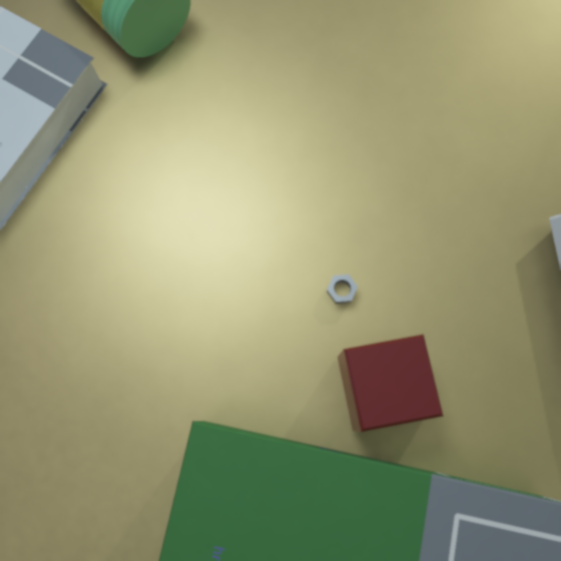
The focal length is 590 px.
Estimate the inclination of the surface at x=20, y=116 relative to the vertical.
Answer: 90 deg
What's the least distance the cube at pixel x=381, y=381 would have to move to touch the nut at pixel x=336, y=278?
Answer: 25 mm
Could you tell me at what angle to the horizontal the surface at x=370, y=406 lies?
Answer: 0 deg
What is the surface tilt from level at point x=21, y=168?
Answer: 89 deg
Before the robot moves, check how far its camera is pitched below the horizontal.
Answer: 77 deg
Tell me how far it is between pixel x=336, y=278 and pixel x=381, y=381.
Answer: 60 mm
